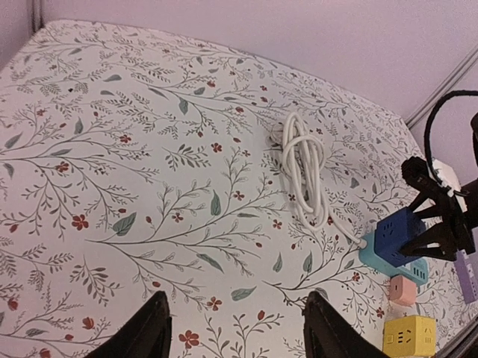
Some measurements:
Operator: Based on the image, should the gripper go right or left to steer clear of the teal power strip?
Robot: left
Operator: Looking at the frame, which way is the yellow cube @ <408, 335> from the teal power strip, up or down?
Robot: down
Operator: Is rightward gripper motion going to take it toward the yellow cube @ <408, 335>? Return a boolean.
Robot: true
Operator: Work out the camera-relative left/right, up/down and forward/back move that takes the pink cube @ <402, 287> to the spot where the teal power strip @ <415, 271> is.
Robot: 4.3 cm right, 1.2 cm up, 2.2 cm forward
